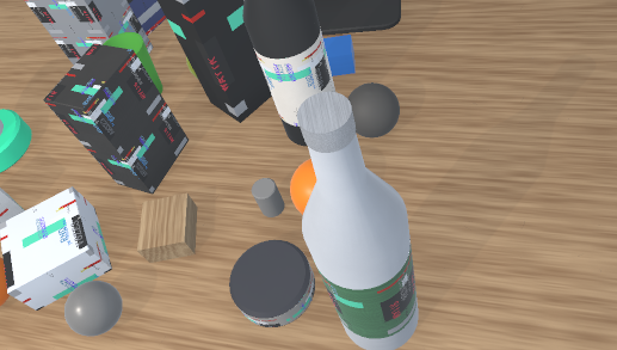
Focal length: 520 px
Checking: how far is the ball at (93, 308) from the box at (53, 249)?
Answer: About 10.0 cm, straight-line.
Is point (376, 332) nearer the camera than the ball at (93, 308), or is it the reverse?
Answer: Point (376, 332) is the nearer one.
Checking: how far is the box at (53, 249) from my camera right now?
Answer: It's 58.5 cm away.
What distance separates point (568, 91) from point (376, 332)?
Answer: My estimate is 39.2 cm.
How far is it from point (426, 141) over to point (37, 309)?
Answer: Around 49.4 cm, point to point.
